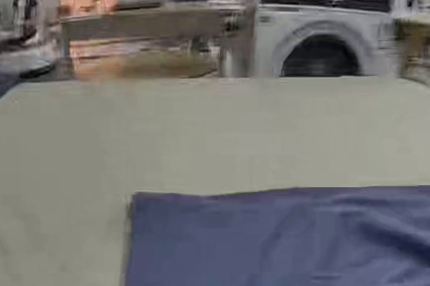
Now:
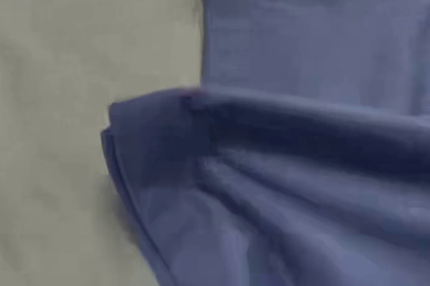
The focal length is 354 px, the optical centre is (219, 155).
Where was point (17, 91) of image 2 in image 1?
[6, 272]
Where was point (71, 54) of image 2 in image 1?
[41, 250]
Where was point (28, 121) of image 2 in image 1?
out of view
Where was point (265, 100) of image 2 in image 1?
out of view
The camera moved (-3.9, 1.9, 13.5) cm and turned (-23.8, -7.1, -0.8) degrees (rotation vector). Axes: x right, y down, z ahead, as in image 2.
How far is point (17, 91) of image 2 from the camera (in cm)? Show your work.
In image 1: (6, 272)
Lens distortion: too large to triangulate
Depth ≈ 19.5 cm
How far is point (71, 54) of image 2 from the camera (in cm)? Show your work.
In image 1: (41, 250)
Lens distortion: too large to triangulate
Depth ≈ 21.5 cm
